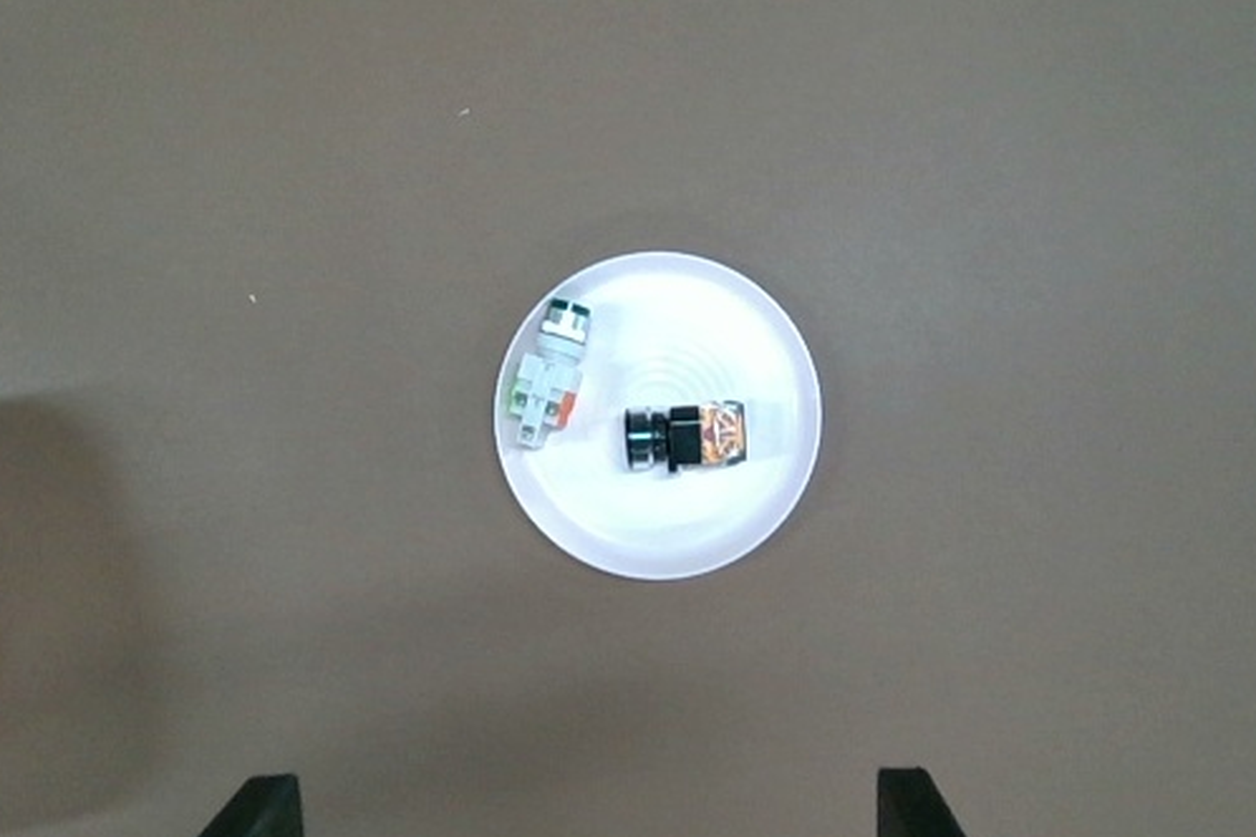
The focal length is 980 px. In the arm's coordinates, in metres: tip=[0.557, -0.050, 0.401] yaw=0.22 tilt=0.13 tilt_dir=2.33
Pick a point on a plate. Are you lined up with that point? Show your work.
Plate: pixel (654, 538)
Going straight down, the gripper lands at: (677, 537)
Gap right in the picture ~ -0.014 m
Gap up in the picture ~ -0.001 m
Picture right, in the arm's axes = (cos(yaw), sin(yaw)) = (cos(0.22), sin(0.22)) = (0.976, 0.218)
Picture up, in the arm's axes = (-sin(yaw), cos(yaw)) = (-0.218, 0.976)
Move = gap right * picture right + gap up * picture up = -0.014 * (0.976, 0.218) + (-0.001) * (-0.218, 0.976) = (-0.013, -0.004) m
Goal = tip + move = (0.557, -0.050) + (-0.013, -0.004) = (0.544, -0.054) m
Distance to move = sqrt((-0.013)**2 + (-0.004)**2) = 0.014 m
Lined up (within 0.02 m)? 0.014 < 0.02, so yes
